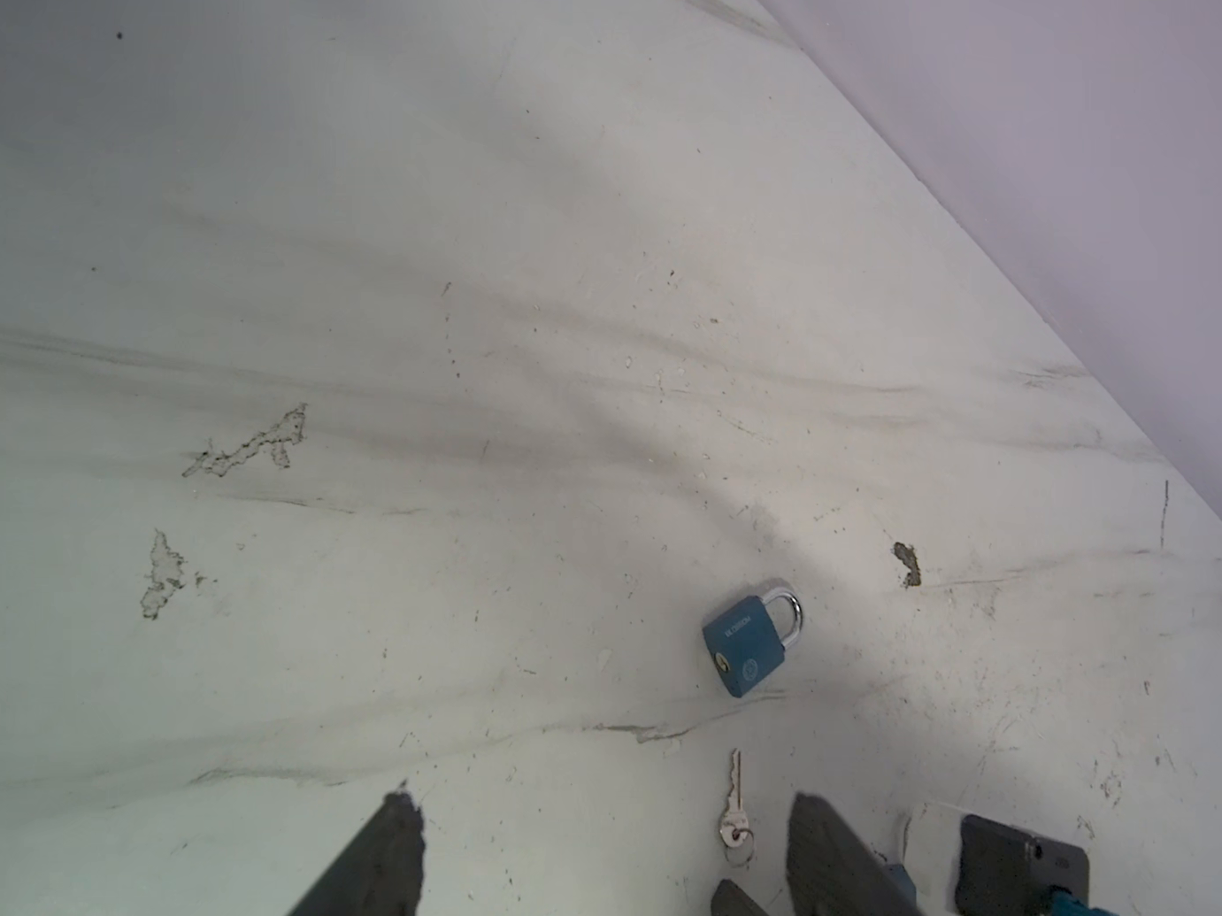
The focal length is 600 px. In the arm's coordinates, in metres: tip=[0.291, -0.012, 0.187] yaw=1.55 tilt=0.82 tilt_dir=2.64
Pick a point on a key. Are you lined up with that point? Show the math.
Key: pixel (733, 797)
Where the gripper would land if lowered vertically: (418, 720)
Error right in the image ≈ 0.159 m
Error up in the image ≈ -0.043 m
Image right, in the arm's axes = (cos(yaw), sin(yaw)) = (cos(1.55), sin(1.55)) = (0.021, 1.000)
Image up, in the arm's axes = (-sin(yaw), cos(yaw)) = (-1.000, 0.021)
Move = error right · image right + error up · image up = 0.159 · (0.021, 1.000) + (-0.043) · (-1.000, 0.021) = (0.046, 0.158) m
New position = tip + move = (0.291, -0.012) + (0.046, 0.158) = (0.337, 0.146) m
Distance to move = √(0.046² + 0.158²) = 0.165 m
Lined up (within 0.02 m)? 0.165 ≥ 0.02, so no
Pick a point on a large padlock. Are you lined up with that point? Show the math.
Large padlock: pixel (749, 644)
Where the gripper would land if lowered vertically: (418, 720)
Error right in the image ≈ 0.159 m
Error up in the image ≈ 0.028 m
Image right, in the arm's axes = (cos(yaw), sin(yaw)) = (cos(1.55), sin(1.55)) = (0.021, 1.000)
Image up, in the arm's axes = (-sin(yaw), cos(yaw)) = (-1.000, 0.021)
Move = error right · image right + error up · image up = 0.159 · (0.021, 1.000) + 0.028 · (-1.000, 0.021) = (-0.025, 0.160) m
New position = tip + move = (0.291, -0.012) + (-0.025, 0.160) = (0.266, 0.148) m
Distance to move = √((-0.025)² + 0.160²) = 0.162 m
Lined up (within 0.02 m)? 0.162 ≥ 0.02, so no
